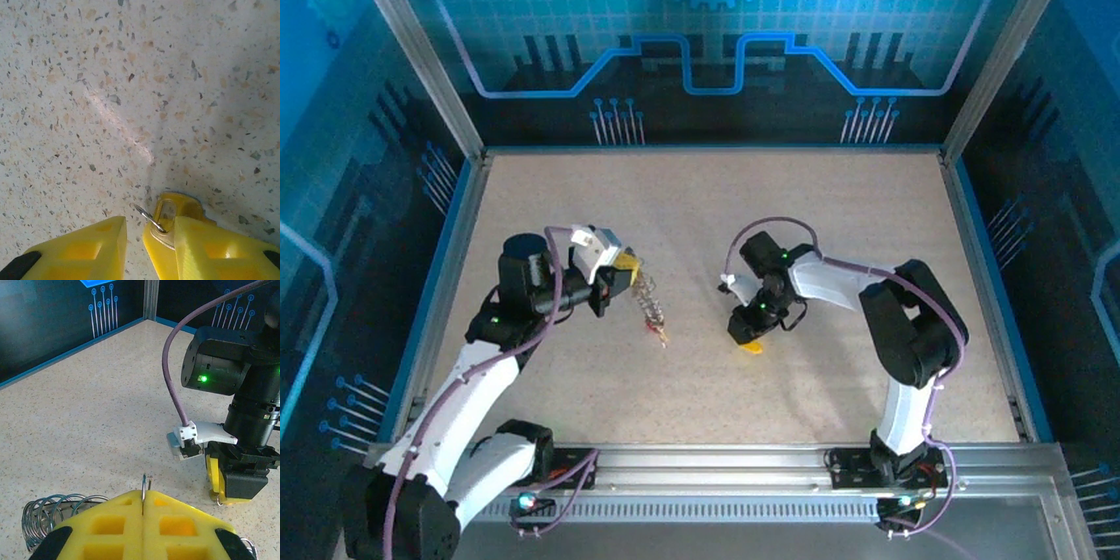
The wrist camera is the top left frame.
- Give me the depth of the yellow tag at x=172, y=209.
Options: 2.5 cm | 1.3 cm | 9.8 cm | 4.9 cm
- 9.8 cm
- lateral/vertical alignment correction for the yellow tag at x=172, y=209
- Right: 1.0 cm and up: 0.3 cm
